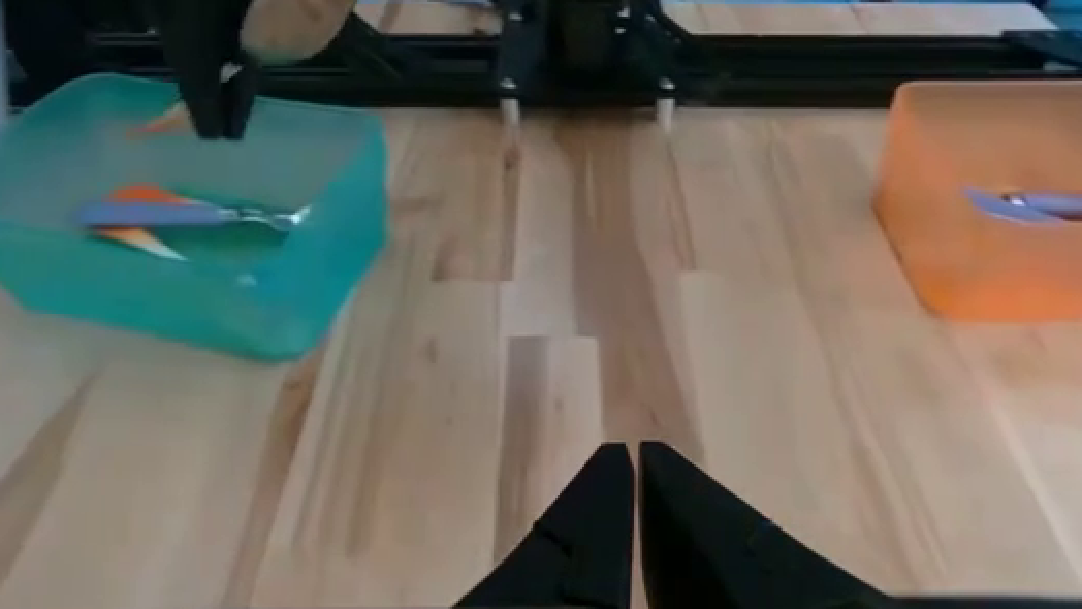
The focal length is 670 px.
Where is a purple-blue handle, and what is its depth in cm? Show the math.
Pixel: (108, 211)
Opposite edges: (77, 213), (224, 213)
Apparent size = 224 - 77 = 147 px
True size ≈ 8.1 cm
Distance from the camera = focal length * true size / apparent size = 670 * 8.1 / 147 = 36.9 cm
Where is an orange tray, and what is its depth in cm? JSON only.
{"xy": [998, 137], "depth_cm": 39.1}
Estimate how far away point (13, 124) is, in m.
0.33
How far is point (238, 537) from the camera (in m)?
0.26
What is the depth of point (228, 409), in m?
0.30
